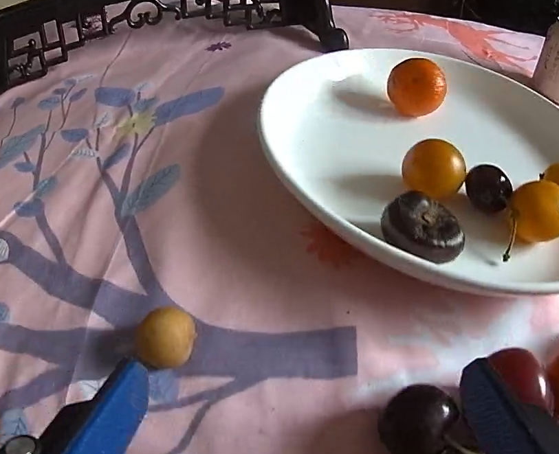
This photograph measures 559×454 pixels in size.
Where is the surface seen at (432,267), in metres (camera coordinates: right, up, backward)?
(0.063, -0.016, -0.165)

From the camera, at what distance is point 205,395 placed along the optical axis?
161 mm

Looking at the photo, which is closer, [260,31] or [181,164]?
[181,164]

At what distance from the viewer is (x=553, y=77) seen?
1.182 feet

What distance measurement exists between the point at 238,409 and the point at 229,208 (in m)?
0.112

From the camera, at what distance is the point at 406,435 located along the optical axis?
132 mm

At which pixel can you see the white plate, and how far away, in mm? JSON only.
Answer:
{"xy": [316, 132], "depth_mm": 279}

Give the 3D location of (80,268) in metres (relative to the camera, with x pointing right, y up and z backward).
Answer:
(-0.105, -0.021, -0.206)

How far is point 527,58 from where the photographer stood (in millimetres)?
466

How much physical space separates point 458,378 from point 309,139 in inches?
6.80

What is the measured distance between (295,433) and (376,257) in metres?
0.081

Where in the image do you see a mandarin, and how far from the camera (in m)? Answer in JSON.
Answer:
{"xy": [416, 86], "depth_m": 0.286}

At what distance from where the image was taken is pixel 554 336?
17.9cm

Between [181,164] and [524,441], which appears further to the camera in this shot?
[181,164]

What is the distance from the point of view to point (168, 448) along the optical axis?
14.4 centimetres

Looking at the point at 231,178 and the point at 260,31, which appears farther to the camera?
the point at 260,31

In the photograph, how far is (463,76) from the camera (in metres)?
0.328

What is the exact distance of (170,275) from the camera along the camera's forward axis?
20.2 centimetres

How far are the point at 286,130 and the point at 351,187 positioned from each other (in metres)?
0.054
